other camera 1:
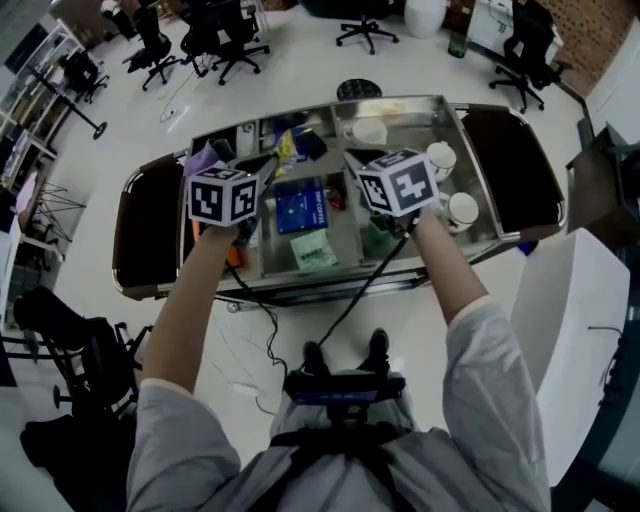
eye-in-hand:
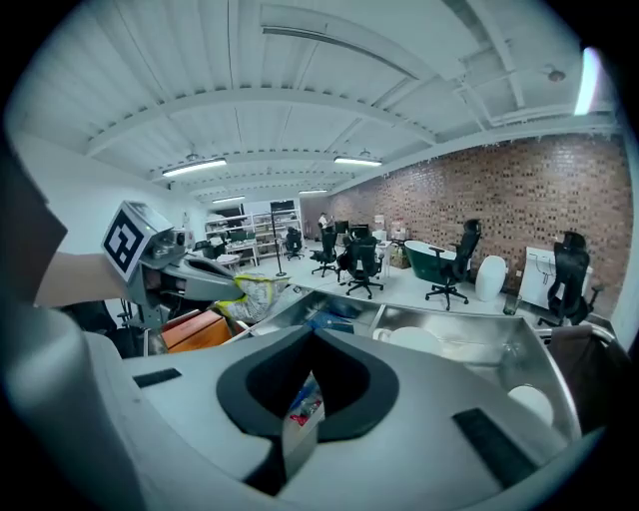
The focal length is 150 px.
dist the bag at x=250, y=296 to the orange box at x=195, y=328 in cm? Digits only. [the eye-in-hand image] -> 25.9
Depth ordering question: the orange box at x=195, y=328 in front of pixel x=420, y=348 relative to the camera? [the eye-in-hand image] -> no
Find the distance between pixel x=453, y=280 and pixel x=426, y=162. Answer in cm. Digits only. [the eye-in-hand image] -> 249.4
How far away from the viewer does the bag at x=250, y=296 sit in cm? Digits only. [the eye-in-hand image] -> 17.8
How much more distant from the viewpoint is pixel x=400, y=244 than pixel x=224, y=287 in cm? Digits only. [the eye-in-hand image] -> 309.1
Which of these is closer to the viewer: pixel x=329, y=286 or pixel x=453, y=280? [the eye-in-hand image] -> pixel x=453, y=280
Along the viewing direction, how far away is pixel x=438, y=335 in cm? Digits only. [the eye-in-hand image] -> 25.0
